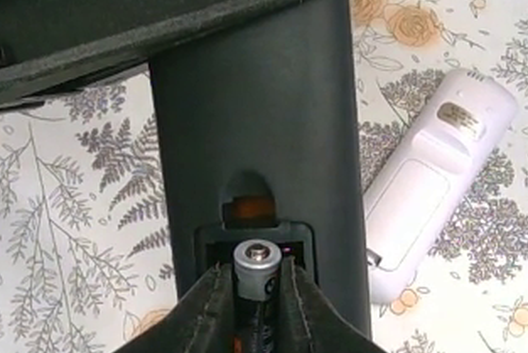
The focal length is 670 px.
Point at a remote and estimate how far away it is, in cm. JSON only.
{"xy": [417, 190], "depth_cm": 35.3}
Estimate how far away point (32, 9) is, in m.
0.137
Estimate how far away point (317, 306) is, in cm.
11.6
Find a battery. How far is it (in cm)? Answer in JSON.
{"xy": [255, 257], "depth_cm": 14.0}
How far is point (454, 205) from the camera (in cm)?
35.7
